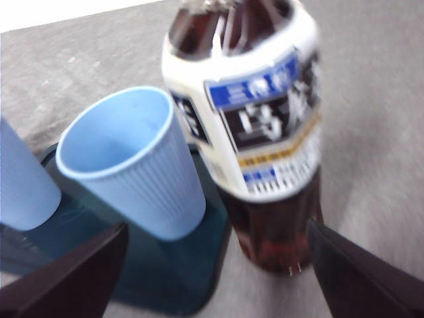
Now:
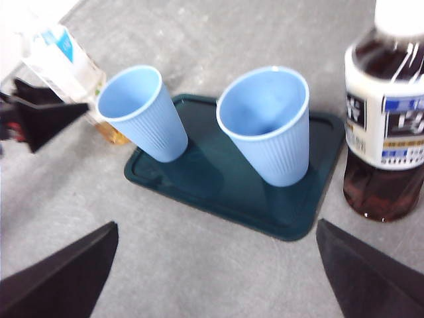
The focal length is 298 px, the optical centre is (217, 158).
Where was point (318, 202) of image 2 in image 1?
[212, 258]
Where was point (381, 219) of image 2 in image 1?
[289, 270]
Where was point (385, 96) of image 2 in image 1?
[206, 82]
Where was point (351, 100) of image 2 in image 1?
[180, 104]
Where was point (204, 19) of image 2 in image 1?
[95, 64]
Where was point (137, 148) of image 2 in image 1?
out of view
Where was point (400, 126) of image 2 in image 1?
[248, 132]
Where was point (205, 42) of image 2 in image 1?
[93, 87]
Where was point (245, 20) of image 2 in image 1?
[137, 62]
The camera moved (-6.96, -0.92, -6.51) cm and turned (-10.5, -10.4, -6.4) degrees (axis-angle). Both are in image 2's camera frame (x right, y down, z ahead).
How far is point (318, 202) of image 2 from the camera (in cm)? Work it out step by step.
Match in image 1: (212, 258)
Lens distortion: small
With the camera's turn undone = (212, 258) rotated by (10.5, 10.4, 6.4) degrees = (258, 203)
Parallax in x = 258 - 318 = -60 px
Pixels from centre = 258 - 217 = 41 px
Depth = (focal length · move right - pixels from centre · move ahead) / parallax = (298 · (-6.96) - 41 · (-6.51)) / (-60) = (-2074.08 - (-266.91)) / (-60) = -1807.17 / (-60) = 30.1 cm
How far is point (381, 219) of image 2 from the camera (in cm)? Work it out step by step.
Match in image 1: (289, 270)
Lens distortion: small
With the camera's turn undone = (289, 270) rotated by (10.5, 10.4, 6.4) degrees = (334, 226)
Parallax in x = 334 - 381 = -47 px
Pixels from centre = 334 - 217 = 117 px
Depth = (focal length · move right - pixels from centre · move ahead) / parallax = (298 · (-6.96) - 117 · (-6.51)) / (-47) = (-2074.08 - (-761.67)) / (-47) = -1312.41 / (-47) = 27.9 cm
